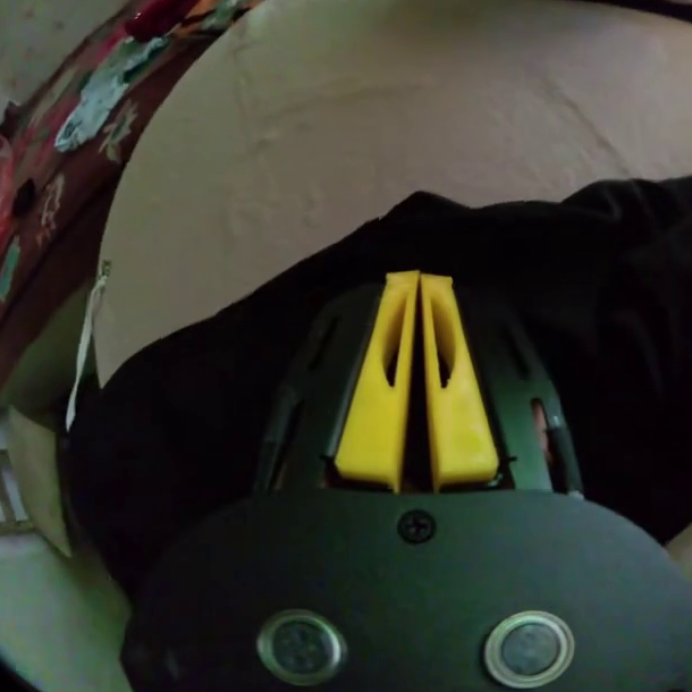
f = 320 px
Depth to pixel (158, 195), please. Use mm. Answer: It's roughly 321 mm from the lens.
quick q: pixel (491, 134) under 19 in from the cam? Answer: yes
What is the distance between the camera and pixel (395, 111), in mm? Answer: Looks like 240 mm.
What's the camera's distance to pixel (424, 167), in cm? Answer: The camera is 22.6 cm from pixel (424, 167).
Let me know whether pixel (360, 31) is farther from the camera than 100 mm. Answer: yes
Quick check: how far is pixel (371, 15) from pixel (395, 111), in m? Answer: 0.208 m
